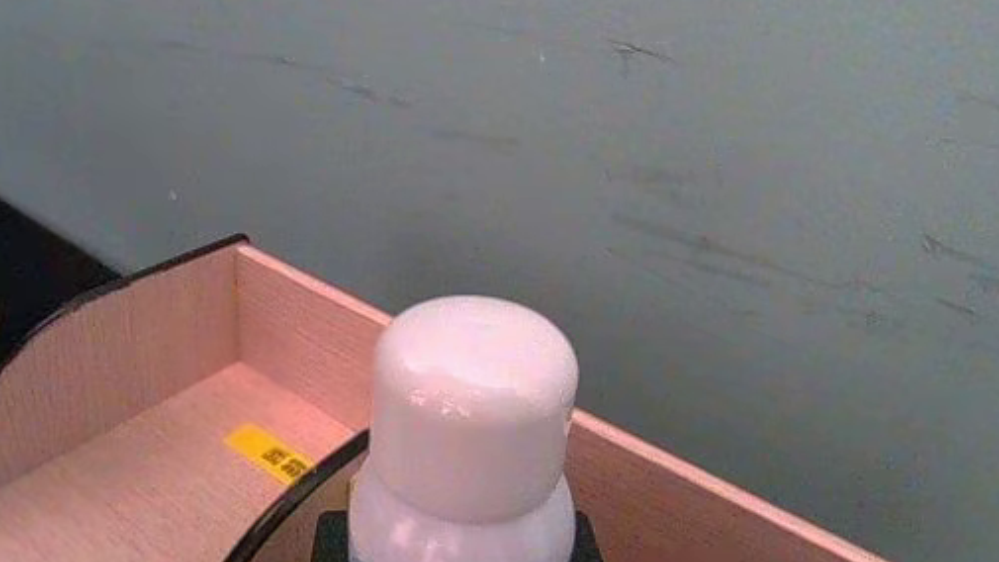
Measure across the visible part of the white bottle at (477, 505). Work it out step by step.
Real size ~ 3.9 cm
Endpoints: (351, 502), (572, 508)
Size in pixels = sqrt((572 - 351)**2 + (508 - 502)**2) = 221 px
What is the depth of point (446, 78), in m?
0.316
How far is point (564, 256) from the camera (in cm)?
31.1
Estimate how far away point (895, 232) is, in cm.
23.4
